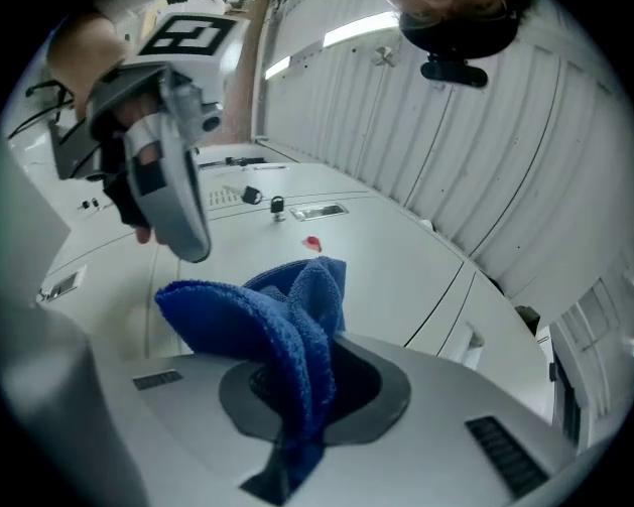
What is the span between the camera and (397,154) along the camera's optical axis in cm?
121.2

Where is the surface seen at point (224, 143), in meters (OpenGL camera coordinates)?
(-2.608, 3.076, -3.346)

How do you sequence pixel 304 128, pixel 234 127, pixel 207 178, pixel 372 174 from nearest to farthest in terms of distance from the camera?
1. pixel 207 178
2. pixel 372 174
3. pixel 304 128
4. pixel 234 127

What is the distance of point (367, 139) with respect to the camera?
4.657 feet

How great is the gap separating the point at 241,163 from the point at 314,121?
2.48 m

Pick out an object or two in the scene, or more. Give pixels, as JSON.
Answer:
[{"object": "cloth", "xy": [284, 334]}]

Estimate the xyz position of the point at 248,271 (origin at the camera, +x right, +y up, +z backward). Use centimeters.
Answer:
(-7.1, -1.9, -15.0)

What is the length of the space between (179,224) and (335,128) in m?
2.39

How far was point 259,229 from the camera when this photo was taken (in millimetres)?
202

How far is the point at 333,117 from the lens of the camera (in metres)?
1.69

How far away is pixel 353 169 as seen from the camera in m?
1.73

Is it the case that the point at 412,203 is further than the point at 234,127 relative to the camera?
No

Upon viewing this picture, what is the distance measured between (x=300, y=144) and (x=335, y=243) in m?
3.08

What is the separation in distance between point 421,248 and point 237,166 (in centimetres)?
53.2

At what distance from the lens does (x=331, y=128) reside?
1793 millimetres

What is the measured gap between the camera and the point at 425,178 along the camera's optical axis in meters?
1.07

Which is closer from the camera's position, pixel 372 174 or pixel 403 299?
pixel 403 299

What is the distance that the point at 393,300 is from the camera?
15.2 centimetres
